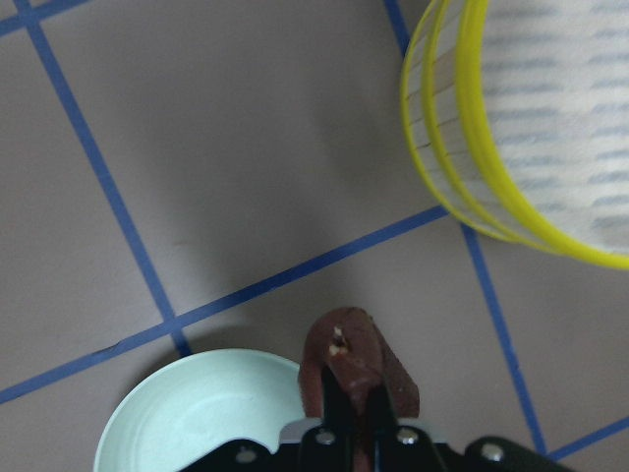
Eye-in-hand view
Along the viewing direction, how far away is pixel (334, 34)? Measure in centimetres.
32.5 centimeters
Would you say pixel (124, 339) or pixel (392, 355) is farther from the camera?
Pixel (124, 339)
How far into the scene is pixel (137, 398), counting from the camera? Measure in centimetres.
33.1 centimeters
